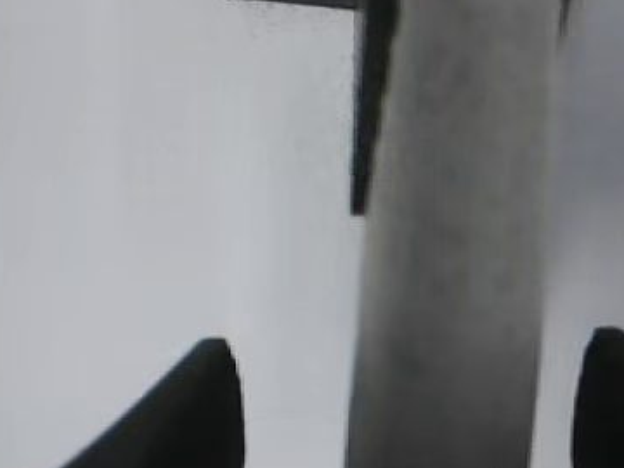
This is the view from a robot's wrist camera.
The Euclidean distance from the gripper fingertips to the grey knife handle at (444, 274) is 5 centimeters.
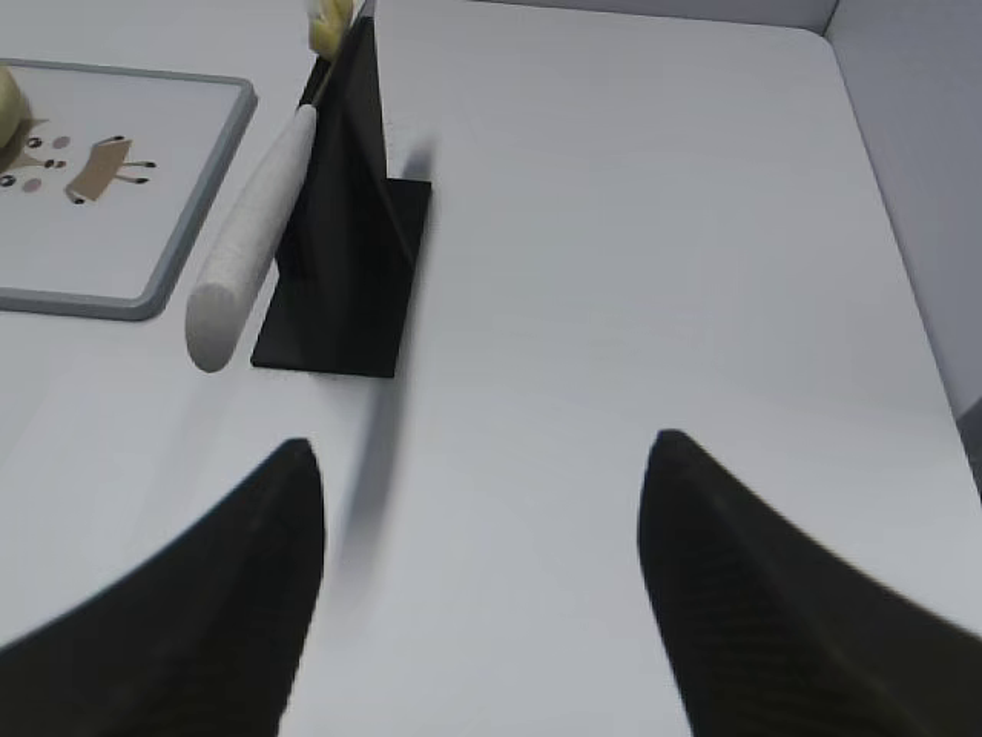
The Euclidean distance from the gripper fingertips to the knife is 19 centimeters.
